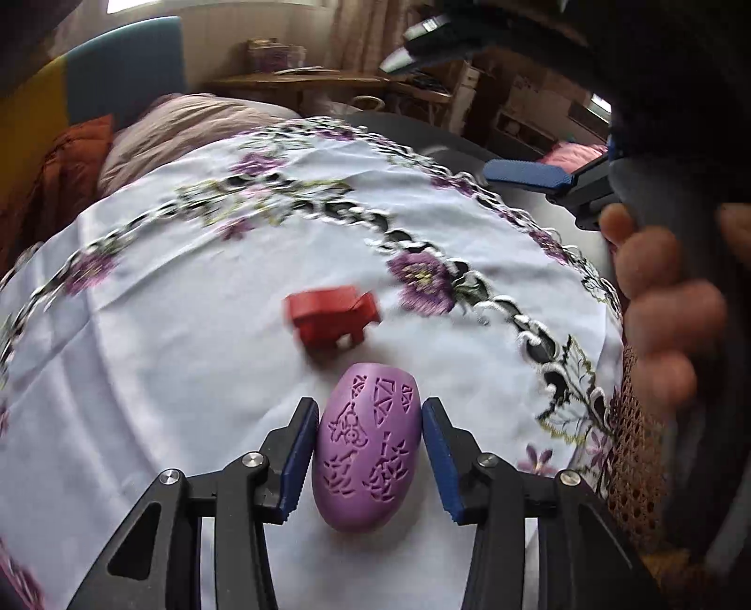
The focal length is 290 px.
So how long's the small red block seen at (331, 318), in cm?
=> 4.4 centimeters
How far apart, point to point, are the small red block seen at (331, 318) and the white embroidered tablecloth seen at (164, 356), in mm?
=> 101 millimeters
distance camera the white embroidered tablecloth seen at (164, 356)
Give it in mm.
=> 134 millimeters
